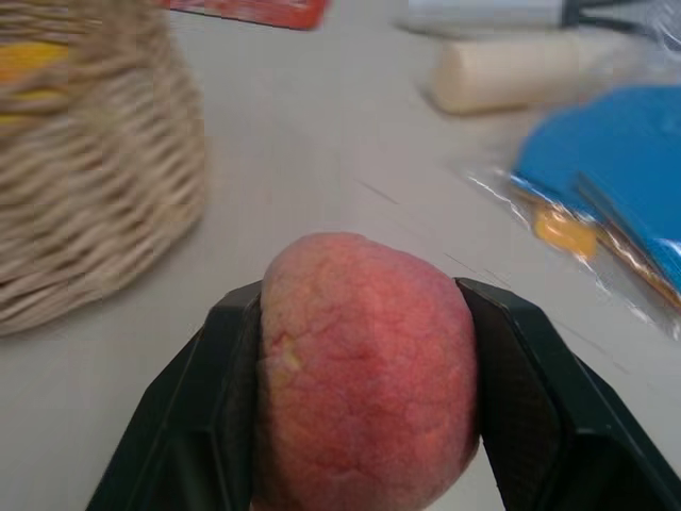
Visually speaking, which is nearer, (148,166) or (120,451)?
(120,451)

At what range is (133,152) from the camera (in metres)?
0.167

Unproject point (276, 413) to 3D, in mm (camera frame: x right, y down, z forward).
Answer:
(-10, 26, 68)

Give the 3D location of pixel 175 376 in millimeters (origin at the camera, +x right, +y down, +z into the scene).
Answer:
(-24, 18, 63)

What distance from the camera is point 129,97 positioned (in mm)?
158

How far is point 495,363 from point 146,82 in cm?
16.4

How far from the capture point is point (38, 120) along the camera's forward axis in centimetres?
13.0

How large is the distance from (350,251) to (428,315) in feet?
0.061

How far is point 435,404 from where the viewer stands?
6.8cm

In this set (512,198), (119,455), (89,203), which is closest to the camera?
(119,455)

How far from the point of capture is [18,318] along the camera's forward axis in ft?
0.527

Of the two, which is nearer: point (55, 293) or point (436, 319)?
point (436, 319)

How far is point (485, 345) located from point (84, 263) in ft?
0.512

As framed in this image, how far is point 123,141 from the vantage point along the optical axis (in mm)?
161

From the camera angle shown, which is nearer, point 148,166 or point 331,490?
point 331,490

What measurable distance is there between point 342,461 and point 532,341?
3.5cm

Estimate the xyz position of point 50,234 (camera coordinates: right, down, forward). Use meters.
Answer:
(-0.103, -0.007, 0.150)

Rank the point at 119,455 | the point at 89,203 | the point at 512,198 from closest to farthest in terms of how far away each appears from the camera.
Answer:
the point at 119,455 < the point at 89,203 < the point at 512,198

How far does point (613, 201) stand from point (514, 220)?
5.0 centimetres

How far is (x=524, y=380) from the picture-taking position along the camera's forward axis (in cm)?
6.3

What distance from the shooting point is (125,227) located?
0.174 metres

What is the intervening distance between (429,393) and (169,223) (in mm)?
162

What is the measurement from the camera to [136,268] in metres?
0.187
